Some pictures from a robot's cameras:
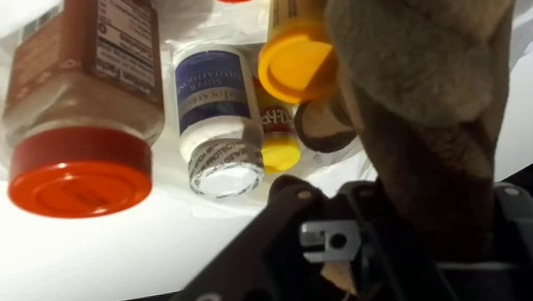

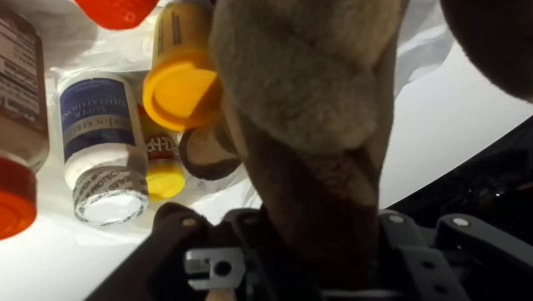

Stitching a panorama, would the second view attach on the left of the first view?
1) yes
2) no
2
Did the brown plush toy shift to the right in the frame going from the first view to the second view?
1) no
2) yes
1
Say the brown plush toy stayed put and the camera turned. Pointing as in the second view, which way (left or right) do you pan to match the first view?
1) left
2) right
1
